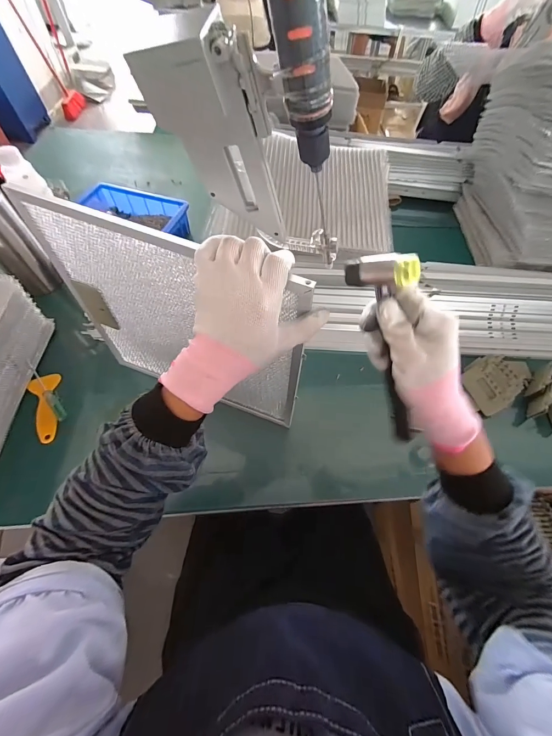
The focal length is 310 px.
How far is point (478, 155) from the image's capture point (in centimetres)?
75.6

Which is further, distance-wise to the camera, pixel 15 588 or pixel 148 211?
pixel 148 211

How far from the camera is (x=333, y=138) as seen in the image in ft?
2.918

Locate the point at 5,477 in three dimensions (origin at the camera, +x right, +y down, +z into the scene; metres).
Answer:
(-0.415, 0.166, 0.533)

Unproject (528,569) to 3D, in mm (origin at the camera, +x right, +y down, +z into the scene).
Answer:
(227, 178, 272)

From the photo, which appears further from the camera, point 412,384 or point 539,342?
point 539,342

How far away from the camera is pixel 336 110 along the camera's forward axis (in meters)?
0.961

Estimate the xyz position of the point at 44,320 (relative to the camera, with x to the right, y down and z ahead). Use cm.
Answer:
(-42.3, -9.3, 60.7)

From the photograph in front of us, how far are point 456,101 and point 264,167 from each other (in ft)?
4.209

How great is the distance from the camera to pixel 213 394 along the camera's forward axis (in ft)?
0.908

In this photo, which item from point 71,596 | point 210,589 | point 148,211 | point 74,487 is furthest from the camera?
point 148,211

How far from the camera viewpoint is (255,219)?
1.034 ft

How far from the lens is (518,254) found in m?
0.632

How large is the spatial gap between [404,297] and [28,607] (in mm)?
363

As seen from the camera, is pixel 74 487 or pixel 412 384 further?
pixel 74 487

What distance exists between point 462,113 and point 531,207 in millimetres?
718

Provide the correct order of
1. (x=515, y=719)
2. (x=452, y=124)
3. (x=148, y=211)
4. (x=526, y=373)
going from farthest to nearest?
(x=452, y=124)
(x=148, y=211)
(x=526, y=373)
(x=515, y=719)

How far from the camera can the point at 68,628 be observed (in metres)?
0.243

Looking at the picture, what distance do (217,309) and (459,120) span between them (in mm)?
1352

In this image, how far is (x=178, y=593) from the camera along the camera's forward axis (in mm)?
577

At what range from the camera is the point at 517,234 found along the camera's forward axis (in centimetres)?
62.2

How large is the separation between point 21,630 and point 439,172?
1.159 metres

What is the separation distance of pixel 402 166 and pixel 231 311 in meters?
0.900
